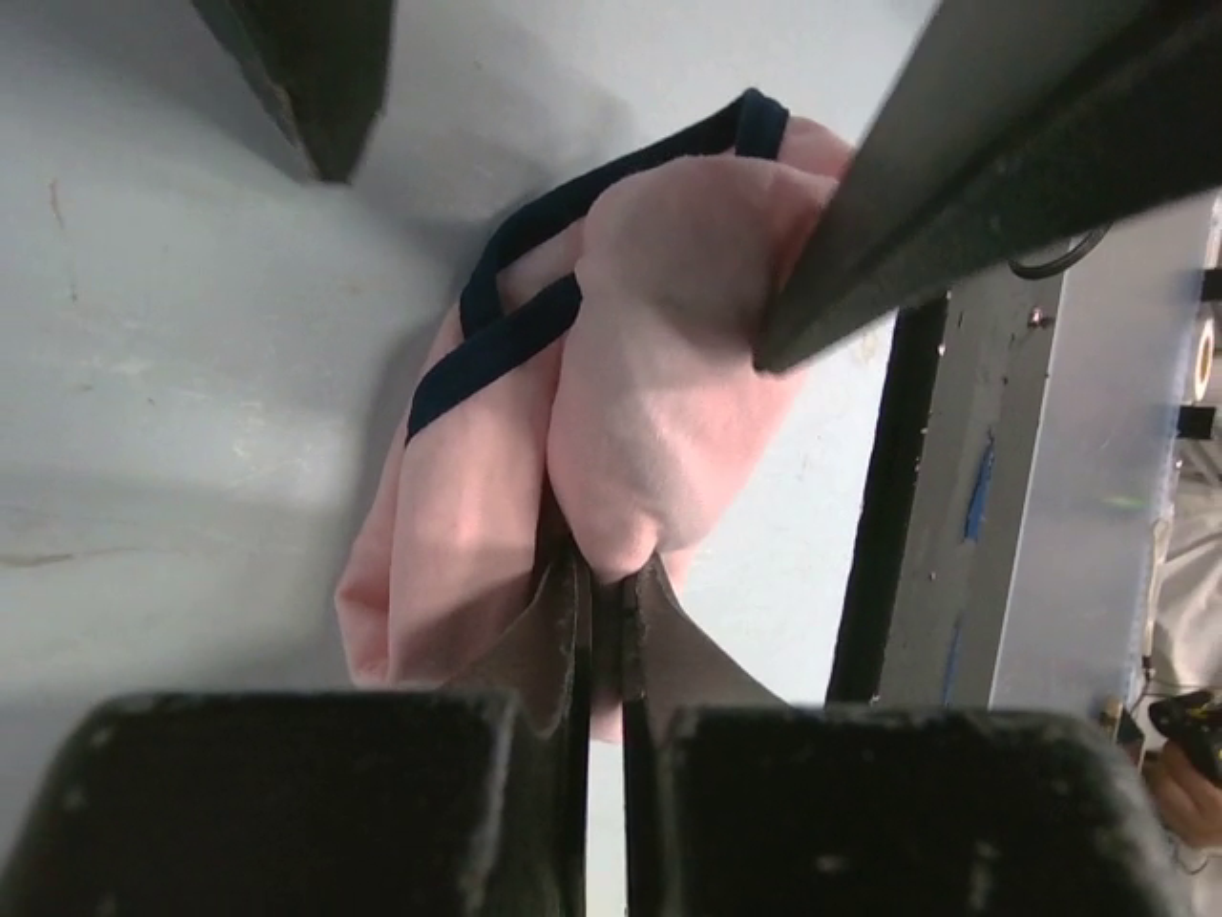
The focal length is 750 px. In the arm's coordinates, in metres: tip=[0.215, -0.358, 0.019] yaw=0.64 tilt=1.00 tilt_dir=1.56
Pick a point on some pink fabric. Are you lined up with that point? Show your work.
Pink fabric: pixel (646, 415)
Where the gripper would land, going straight down: (562, 540)
Error right in the image ~ -0.017 m (measured in the arm's xy plane; from this camera angle, the point appears right of the landing spot)
Error up in the image ~ 0.030 m
Image right, in the arm's axes = (cos(yaw), sin(yaw)) = (cos(0.64), sin(0.64)) = (0.802, 0.597)
Image up, in the arm's axes = (-sin(yaw), cos(yaw)) = (-0.597, 0.802)
Move = error right * image right + error up * image up = -0.017 * (0.802, 0.597) + 0.030 * (-0.597, 0.802) = (-0.032, 0.014) m
New position = tip + move = (0.215, -0.358) + (-0.032, 0.014) = (0.183, -0.344) m
Length of the move = sqrt((-0.032)**2 + 0.014**2) = 0.035 m
Lined up (within 0.02 m)? 0.035 >= 0.02, so no
